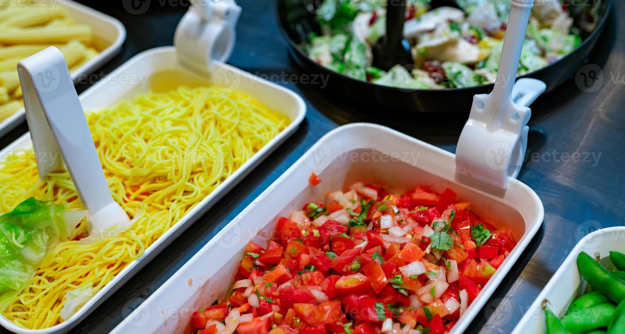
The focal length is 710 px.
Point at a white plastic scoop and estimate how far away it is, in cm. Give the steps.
Position in the image: (64, 134)
Opposite edges: (30, 56), (106, 228)
Size in the image = sqrt((106 - 30)^2 + (228 - 56)^2) = 188 px
True size: about 14.0 cm
Distance from the camera = focal length * true size / size in the image = 710 * 14.0 / 188 = 52.9 cm
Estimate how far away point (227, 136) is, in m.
0.65
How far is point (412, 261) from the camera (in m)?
0.52
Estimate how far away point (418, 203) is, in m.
0.60
